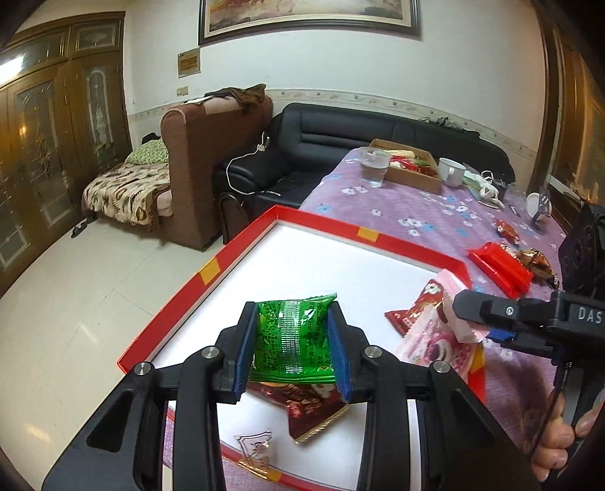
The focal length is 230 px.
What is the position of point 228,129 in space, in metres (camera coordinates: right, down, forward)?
(-0.373, -0.704, 1.236)

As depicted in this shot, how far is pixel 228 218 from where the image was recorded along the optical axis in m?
1.418

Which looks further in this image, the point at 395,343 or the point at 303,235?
the point at 303,235

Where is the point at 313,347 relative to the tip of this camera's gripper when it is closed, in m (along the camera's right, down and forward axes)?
(0.011, 0.013, -0.026)

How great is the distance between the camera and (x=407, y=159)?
23.18 inches

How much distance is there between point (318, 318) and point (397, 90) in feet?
6.094

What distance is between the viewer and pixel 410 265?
10.28 inches

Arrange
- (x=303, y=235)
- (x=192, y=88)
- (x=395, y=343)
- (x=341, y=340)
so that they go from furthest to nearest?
(x=192, y=88) > (x=303, y=235) > (x=395, y=343) > (x=341, y=340)

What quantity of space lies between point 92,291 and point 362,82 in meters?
2.420

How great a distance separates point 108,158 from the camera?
6.811 feet

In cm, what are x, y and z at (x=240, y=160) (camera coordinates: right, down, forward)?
(-29.6, -50.8, 128.0)

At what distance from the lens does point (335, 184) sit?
1.453 ft

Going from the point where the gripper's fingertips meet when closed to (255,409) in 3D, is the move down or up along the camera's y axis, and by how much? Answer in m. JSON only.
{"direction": "down", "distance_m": 0.078}

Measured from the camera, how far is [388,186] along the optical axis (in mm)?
481

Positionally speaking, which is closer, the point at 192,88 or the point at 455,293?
the point at 455,293

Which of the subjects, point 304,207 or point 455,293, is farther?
point 304,207

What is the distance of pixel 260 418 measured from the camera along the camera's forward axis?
128mm

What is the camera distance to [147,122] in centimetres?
215.5

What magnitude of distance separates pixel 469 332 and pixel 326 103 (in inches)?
73.45

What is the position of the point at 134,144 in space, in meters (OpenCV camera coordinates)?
(-2.092, -1.379, 2.382)

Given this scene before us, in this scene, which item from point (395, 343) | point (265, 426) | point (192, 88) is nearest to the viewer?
point (265, 426)

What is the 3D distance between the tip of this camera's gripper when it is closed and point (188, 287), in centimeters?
10.7

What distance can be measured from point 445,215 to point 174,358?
1.596ft

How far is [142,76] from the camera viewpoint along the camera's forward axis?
1.789m

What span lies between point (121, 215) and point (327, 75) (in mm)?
1932

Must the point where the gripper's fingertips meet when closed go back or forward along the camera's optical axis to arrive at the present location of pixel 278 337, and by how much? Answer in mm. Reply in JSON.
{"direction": "back", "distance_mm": 24}

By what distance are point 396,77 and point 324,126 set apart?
0.718 m
